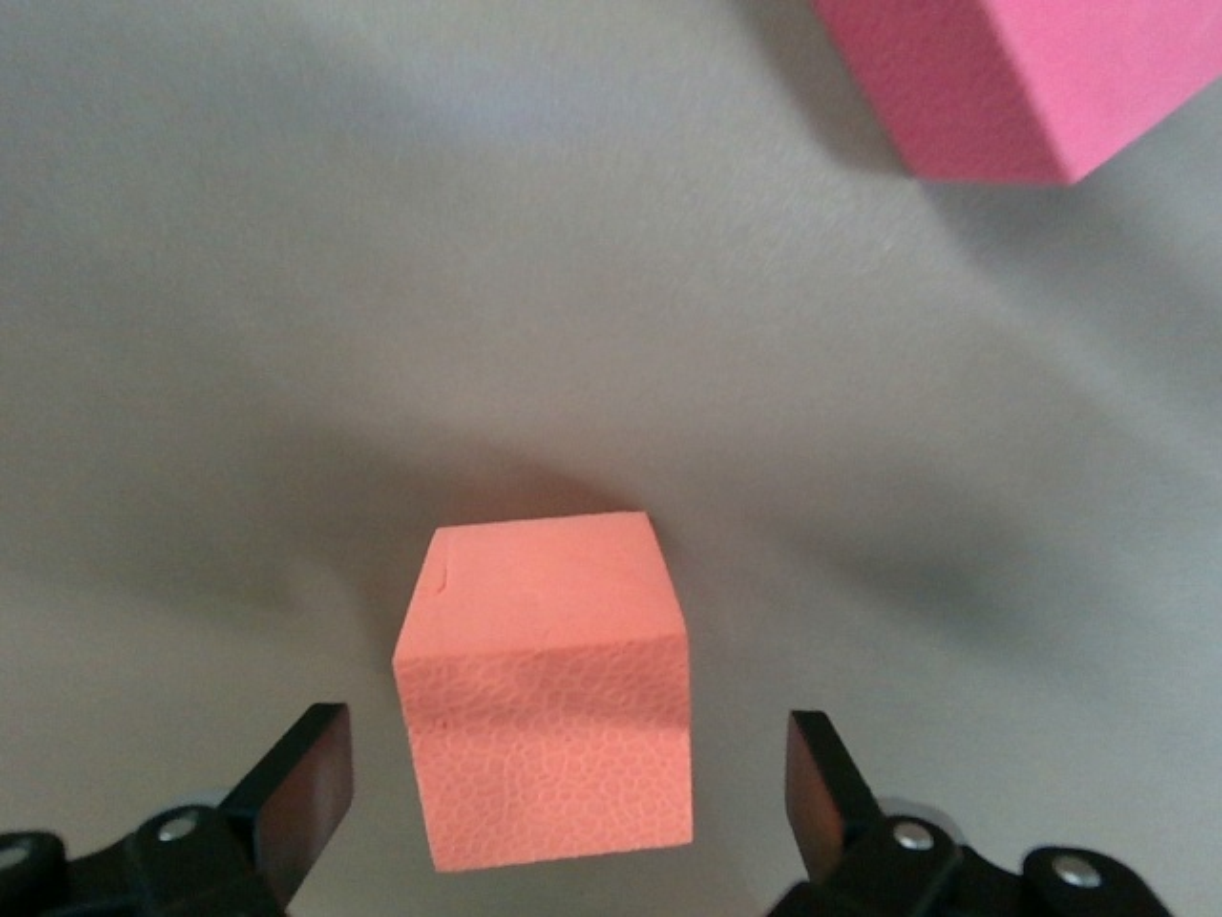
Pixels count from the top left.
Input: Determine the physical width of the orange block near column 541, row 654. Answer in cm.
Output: 5.6 cm.
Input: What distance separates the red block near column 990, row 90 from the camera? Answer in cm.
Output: 12.9 cm.
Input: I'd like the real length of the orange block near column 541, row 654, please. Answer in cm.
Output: 7.9 cm.
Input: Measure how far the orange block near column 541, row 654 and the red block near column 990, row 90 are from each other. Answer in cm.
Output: 13.1 cm.
